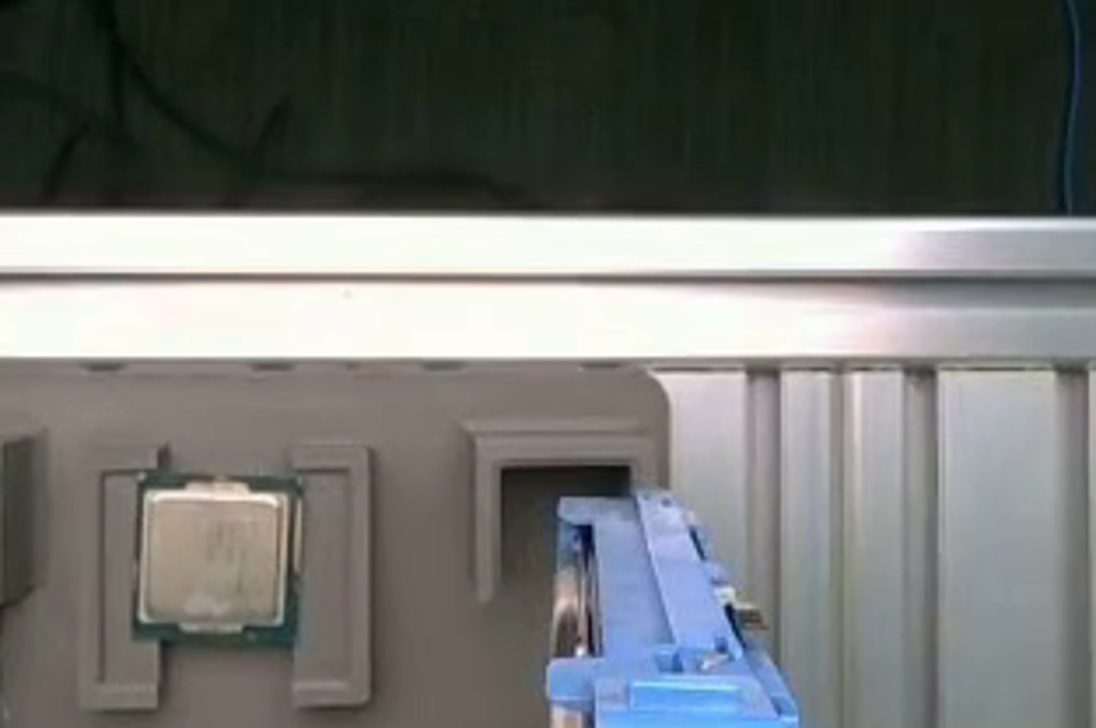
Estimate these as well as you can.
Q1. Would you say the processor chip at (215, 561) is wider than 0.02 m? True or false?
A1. true

